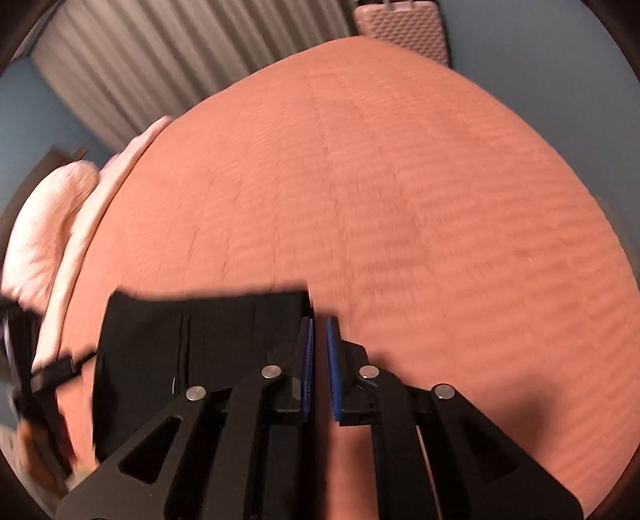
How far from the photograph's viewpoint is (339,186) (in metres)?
0.214

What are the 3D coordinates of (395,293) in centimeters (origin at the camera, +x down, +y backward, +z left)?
(1.8, -15.1, -5.0)

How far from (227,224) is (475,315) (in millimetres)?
234

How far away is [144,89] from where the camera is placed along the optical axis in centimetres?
113.7

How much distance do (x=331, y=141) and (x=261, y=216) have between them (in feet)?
0.389

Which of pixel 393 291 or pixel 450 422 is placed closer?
pixel 450 422

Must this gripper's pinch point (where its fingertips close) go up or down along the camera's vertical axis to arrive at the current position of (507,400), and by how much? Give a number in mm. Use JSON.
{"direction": "down", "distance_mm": 39}

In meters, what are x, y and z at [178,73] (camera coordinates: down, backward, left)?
(-1.321, -1.111, 0.956)

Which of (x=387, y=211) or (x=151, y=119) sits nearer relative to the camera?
(x=387, y=211)

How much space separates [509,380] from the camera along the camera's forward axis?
97 millimetres

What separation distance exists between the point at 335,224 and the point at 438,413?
0.525 ft

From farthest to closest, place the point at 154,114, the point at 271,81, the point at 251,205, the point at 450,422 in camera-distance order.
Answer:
the point at 154,114
the point at 271,81
the point at 251,205
the point at 450,422

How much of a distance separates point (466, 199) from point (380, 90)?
0.248 meters

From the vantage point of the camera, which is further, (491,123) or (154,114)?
(154,114)

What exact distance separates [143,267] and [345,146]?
29.7cm

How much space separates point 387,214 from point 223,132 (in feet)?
1.296

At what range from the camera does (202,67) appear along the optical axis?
3.642ft

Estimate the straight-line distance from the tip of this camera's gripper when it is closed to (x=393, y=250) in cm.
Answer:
7.9

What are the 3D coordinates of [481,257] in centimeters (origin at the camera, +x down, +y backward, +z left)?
(-0.5, -13.8, -10.9)

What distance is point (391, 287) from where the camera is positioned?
0.154 metres

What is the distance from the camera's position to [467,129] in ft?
0.649

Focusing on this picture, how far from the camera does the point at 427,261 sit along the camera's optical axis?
0.152 metres

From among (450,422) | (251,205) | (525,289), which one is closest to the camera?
(450,422)

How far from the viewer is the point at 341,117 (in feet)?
0.916

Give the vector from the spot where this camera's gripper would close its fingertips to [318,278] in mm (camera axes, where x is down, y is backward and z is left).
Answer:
(-27, -47, 0)

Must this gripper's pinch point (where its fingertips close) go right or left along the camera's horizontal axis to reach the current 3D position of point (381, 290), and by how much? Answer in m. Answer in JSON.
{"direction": "right", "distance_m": 0.040}

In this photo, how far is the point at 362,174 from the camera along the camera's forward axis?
212 mm
